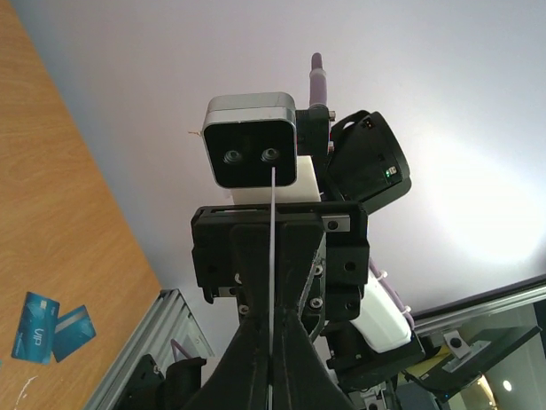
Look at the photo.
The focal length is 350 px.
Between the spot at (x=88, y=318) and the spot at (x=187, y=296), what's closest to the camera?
spot at (x=88, y=318)
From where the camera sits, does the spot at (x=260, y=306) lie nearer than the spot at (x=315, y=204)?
Yes.
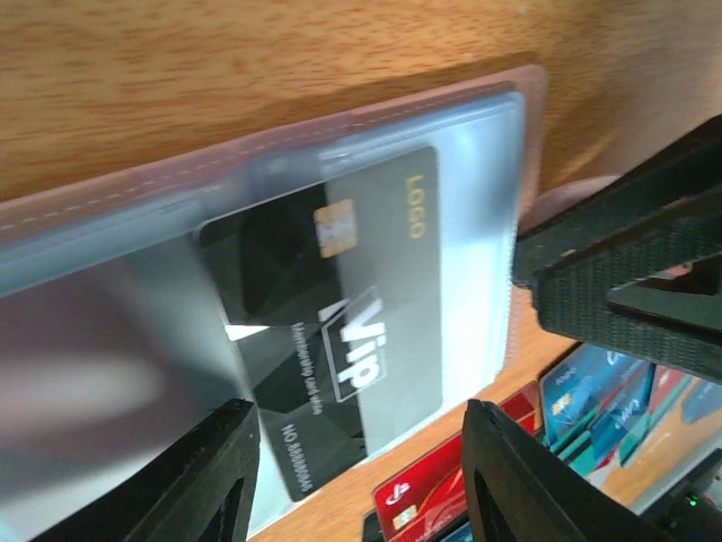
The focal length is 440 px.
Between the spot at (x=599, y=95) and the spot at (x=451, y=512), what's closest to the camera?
spot at (x=599, y=95)
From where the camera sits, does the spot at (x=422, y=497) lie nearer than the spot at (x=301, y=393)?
No.
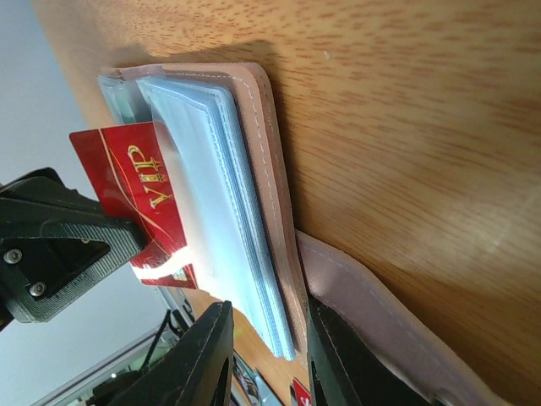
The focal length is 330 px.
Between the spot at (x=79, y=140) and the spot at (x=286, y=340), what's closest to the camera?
spot at (x=286, y=340)
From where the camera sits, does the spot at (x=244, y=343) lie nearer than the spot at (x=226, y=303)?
No.
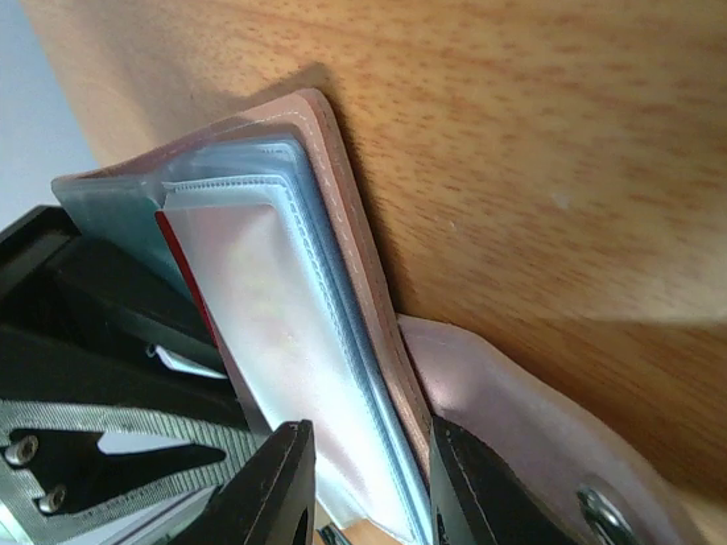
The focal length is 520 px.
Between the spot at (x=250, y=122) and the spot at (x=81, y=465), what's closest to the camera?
spot at (x=250, y=122)
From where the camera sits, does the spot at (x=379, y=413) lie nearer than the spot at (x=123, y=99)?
Yes.
